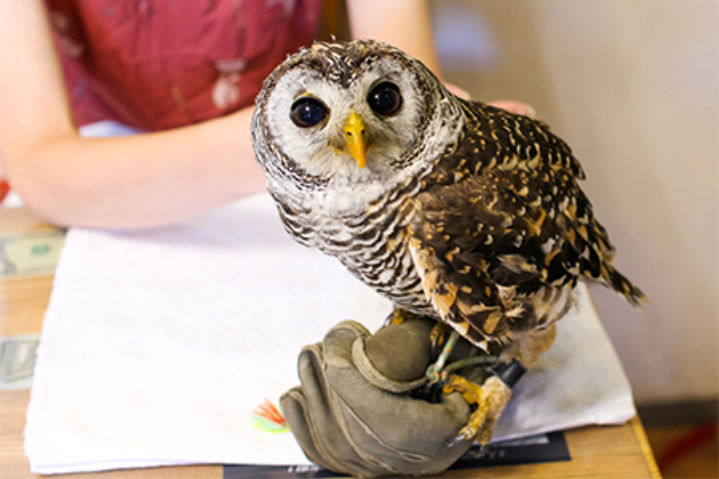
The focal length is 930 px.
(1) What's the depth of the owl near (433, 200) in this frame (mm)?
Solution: Approx. 580 millimeters.
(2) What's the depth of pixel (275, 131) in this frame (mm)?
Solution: Approx. 554 millimeters.
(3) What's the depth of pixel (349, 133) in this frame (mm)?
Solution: Approx. 516 millimeters.
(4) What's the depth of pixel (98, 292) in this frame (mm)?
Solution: Approx. 829 millimeters.
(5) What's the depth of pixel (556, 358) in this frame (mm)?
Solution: Approx. 760 millimeters.
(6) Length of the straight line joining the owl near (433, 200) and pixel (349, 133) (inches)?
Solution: Approx. 4 inches.
